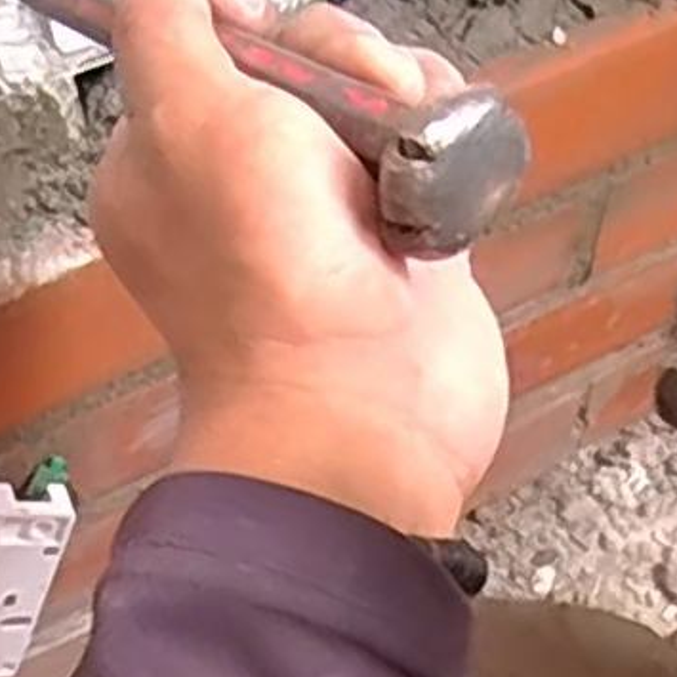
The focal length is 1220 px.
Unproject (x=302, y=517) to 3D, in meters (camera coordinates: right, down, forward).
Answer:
(-0.006, 0.028, 0.192)

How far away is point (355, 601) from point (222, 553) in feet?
0.07

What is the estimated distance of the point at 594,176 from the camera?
0.48m

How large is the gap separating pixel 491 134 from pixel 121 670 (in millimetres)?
102

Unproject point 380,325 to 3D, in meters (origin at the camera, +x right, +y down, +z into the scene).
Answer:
(0.007, -0.002, 0.208)

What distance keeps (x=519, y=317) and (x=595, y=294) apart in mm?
40

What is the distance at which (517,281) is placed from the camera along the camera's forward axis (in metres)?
0.51

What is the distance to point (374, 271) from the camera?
0.20 meters

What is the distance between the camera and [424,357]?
0.712 ft

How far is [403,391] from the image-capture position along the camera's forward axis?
213 millimetres

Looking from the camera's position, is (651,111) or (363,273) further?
(651,111)

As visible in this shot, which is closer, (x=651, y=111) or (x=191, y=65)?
(x=191, y=65)

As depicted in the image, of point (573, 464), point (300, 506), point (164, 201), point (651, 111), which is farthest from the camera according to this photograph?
point (573, 464)

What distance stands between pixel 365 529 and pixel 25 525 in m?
0.25

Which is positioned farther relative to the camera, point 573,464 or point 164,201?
point 573,464

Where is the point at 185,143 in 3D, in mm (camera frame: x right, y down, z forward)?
(-26, -34, 210)

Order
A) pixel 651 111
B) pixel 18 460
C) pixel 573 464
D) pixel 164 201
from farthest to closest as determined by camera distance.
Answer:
pixel 573 464
pixel 651 111
pixel 18 460
pixel 164 201

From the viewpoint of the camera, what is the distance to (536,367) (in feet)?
1.94

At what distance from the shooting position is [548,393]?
605 mm

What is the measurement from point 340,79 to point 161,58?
0.109ft

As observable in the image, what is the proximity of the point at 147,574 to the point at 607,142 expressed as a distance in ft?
1.08

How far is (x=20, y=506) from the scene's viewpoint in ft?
1.35

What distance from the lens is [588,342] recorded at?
59.2cm
